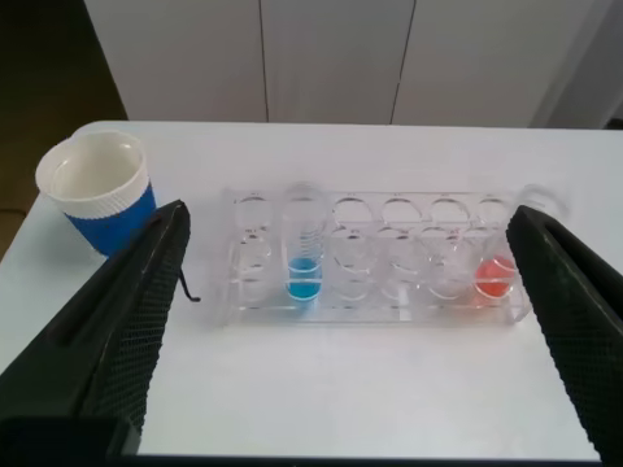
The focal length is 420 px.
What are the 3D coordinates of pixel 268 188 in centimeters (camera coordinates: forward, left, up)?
(41.8, 4.3, 4.4)

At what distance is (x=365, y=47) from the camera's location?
115.1 centimetres

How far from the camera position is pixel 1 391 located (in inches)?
2.53

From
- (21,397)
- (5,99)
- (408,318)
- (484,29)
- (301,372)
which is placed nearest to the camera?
(21,397)

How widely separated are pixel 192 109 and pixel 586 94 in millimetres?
1097

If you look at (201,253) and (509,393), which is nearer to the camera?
(509,393)

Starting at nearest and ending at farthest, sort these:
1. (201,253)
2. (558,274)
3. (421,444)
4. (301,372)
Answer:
1. (558,274)
2. (421,444)
3. (301,372)
4. (201,253)

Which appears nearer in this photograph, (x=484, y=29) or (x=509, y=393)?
(x=509, y=393)

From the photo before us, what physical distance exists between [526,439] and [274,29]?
1.083 meters

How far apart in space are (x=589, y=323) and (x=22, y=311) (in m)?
0.379

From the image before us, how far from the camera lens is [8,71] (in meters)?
1.834

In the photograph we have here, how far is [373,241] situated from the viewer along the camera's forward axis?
0.992 ft

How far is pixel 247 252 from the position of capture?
30.1cm

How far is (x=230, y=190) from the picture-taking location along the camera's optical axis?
41.5cm

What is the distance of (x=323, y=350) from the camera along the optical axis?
316 millimetres

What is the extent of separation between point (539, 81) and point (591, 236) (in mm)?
721

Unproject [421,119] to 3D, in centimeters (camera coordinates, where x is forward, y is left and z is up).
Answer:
(124.2, -32.5, 33.7)

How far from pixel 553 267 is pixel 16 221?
1.619 meters

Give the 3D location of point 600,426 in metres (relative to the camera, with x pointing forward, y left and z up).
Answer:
(0.080, -0.055, -0.037)

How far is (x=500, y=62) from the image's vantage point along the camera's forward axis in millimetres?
992

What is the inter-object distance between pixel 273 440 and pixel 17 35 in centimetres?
248.1

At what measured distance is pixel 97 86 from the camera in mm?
1792
